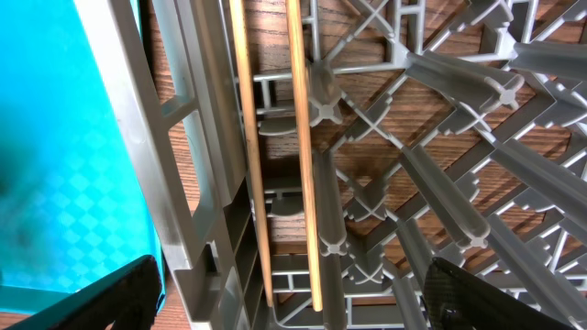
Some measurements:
Q: Say which is nearer to the lens: the spot at pixel 236,152 or the spot at pixel 178,126.
A: The spot at pixel 236,152
Q: Say which is nearer to the lens: the spot at pixel 271,158 or the spot at pixel 416,27.
A: The spot at pixel 416,27
Q: Say which is nearer to the lens: the spot at pixel 364,287 or the spot at pixel 92,110.
A: The spot at pixel 92,110
Q: Find the distance between the spot at pixel 518,60 and the camera.
A: Approximately 0.148 m
Q: What's the as-the-crow-flies distance from the spot at pixel 416,27 to the spot at pixel 364,287?
A: Approximately 0.183 m
Q: What's the spatial distance between the spot at pixel 236,152 and the spot at pixel 271,158?
A: Approximately 0.040 m
Q: Distance of the spot at pixel 518,60 relative to the spot at pixel 178,126?
A: Approximately 0.195 m
